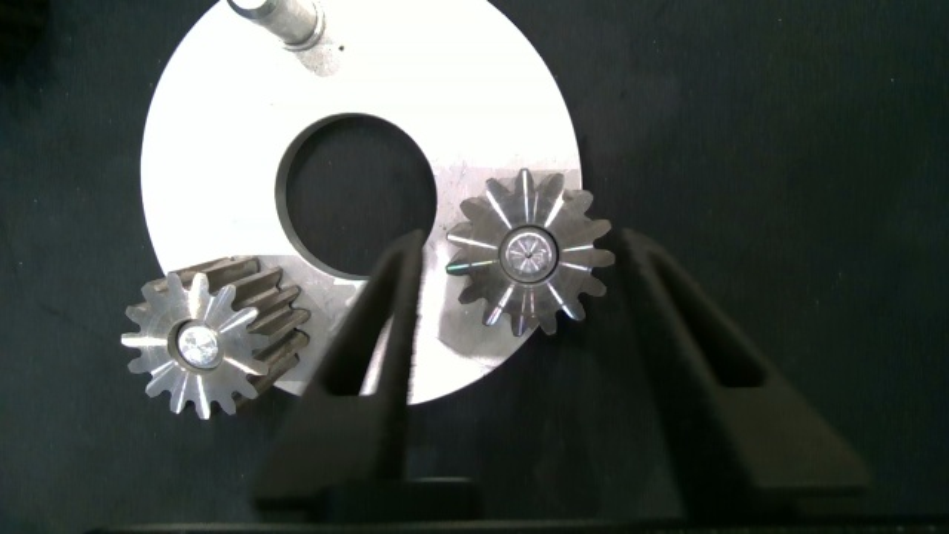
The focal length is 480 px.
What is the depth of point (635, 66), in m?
0.143
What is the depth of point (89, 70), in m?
0.154
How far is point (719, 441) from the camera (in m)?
0.071
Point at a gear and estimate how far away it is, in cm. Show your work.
Pixel: (528, 257)
Edges: (521, 169), (535, 325)
Apparent size = √((535 - 521)² + (325 - 169)²) = 157 px
Physical size ≈ 3.8 cm
Distance from the camera = focal length · physical size / apparent size = 480 · 3.8 / 157 = 11.6 cm
